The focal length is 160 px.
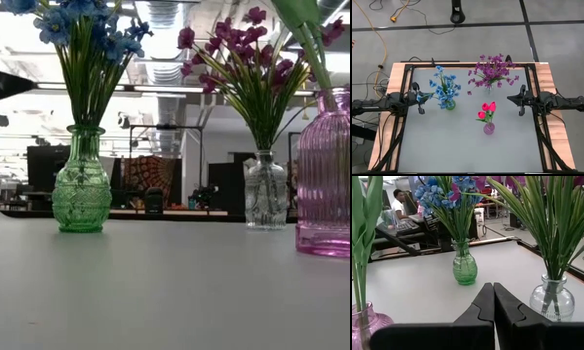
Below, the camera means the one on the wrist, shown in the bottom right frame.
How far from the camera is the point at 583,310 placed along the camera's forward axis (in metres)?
0.313

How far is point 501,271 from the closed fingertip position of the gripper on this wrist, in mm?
415

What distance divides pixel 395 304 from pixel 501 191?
35.5 cm

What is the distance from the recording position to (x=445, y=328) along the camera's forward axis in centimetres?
3.5

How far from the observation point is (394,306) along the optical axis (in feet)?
1.287

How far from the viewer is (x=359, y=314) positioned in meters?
0.182

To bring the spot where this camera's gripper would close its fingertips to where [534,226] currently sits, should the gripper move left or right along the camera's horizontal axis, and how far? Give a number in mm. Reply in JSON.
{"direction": "right", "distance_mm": 75}

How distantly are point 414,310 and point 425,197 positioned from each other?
0.276m

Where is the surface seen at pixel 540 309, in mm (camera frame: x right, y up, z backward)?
(116, -74, -241)

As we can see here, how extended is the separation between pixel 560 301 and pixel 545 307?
23 millimetres

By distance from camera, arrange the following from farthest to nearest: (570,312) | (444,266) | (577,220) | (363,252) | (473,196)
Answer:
1. (444,266)
2. (473,196)
3. (570,312)
4. (363,252)
5. (577,220)

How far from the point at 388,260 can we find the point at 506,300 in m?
0.743

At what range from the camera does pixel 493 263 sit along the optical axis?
0.579 m

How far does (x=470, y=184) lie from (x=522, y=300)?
0.975ft

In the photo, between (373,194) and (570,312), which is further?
(570,312)

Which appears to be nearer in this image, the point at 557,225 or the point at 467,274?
the point at 557,225

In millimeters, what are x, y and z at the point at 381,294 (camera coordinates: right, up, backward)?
(-240, -89, -447)

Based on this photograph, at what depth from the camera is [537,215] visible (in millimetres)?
199

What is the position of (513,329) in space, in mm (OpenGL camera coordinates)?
(18, -26, -59)

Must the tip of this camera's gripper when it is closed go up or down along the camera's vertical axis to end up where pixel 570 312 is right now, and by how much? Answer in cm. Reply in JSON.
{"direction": "down", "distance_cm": 5.7}

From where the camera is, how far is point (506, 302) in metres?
0.073

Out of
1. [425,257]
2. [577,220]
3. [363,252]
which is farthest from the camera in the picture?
[425,257]

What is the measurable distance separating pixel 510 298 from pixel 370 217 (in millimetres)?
193

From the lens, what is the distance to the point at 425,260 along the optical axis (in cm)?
66.7

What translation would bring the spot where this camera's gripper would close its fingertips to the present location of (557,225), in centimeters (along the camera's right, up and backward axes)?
(9.4, 6.6, -7.8)

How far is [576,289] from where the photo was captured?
1.245 ft

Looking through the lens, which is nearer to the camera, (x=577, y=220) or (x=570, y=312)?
(x=577, y=220)
